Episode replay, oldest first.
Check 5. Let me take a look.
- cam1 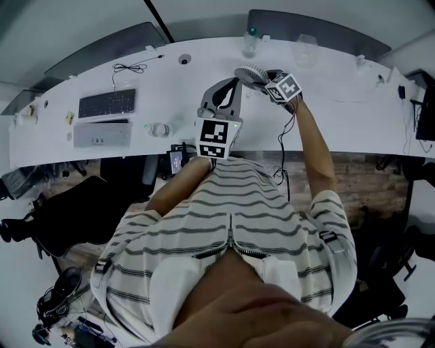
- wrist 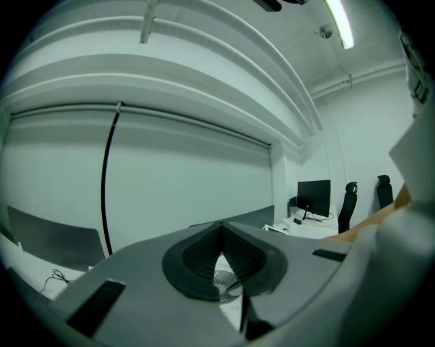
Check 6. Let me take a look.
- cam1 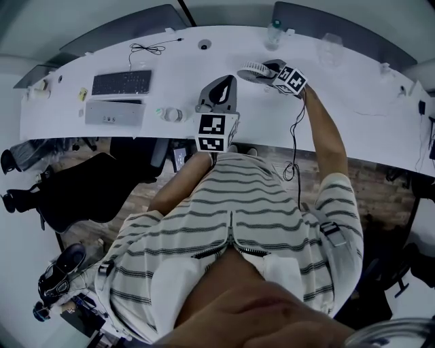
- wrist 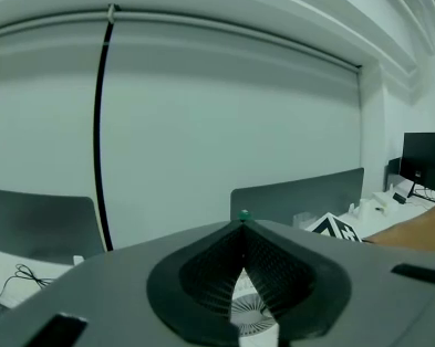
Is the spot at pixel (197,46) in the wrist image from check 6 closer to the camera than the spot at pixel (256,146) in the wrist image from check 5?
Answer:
yes
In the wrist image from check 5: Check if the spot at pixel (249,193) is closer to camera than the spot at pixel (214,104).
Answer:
no
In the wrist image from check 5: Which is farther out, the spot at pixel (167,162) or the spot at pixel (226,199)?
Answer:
the spot at pixel (226,199)
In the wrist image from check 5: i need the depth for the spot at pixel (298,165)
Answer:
1631 mm
